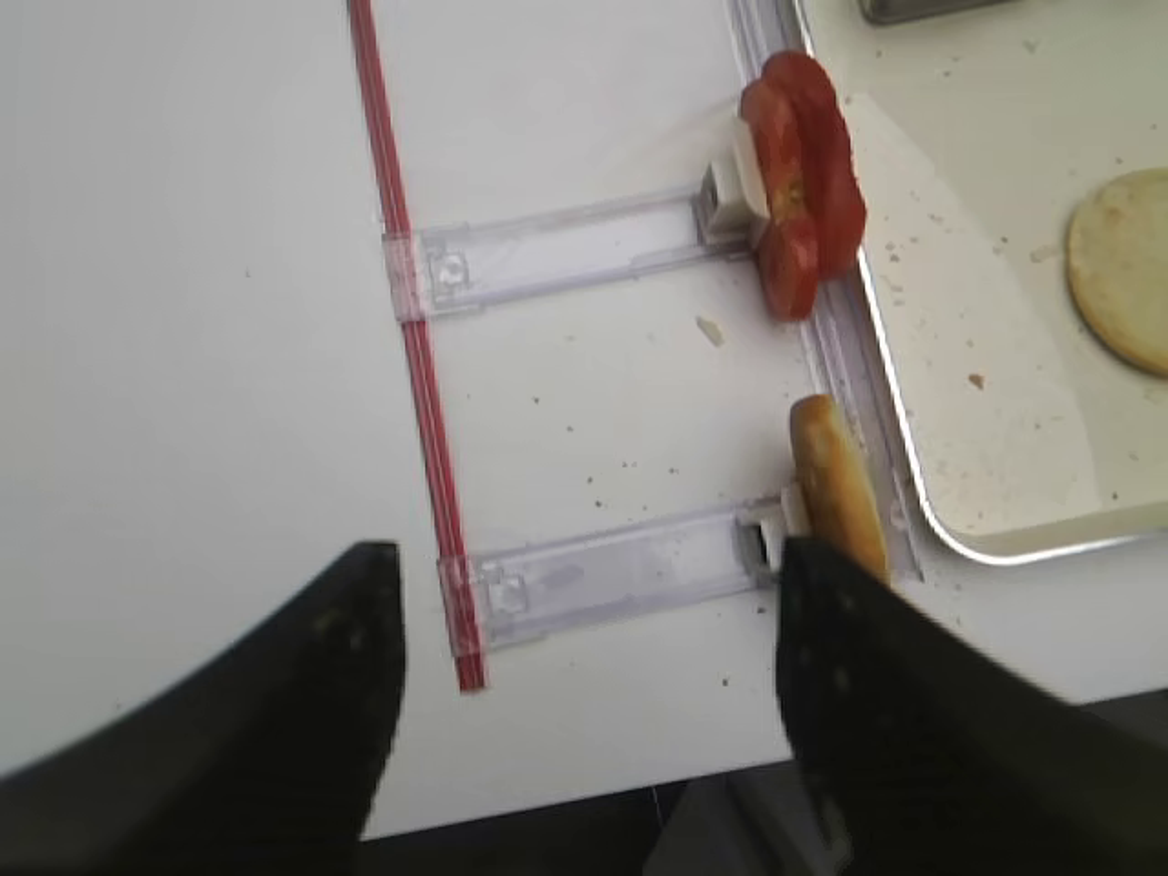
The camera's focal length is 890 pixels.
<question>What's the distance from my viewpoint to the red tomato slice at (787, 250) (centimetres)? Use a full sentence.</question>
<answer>The camera is separated from the red tomato slice at (787, 250) by 33 cm.</answer>
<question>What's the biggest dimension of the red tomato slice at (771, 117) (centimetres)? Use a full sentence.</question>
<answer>The longest visible dimension of the red tomato slice at (771, 117) is 5 cm.</answer>
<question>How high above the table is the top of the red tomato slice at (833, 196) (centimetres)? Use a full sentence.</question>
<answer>The top of the red tomato slice at (833, 196) is 7 cm above the table.</answer>
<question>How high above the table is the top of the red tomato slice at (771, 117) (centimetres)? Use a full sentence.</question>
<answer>The top of the red tomato slice at (771, 117) is 6 cm above the table.</answer>
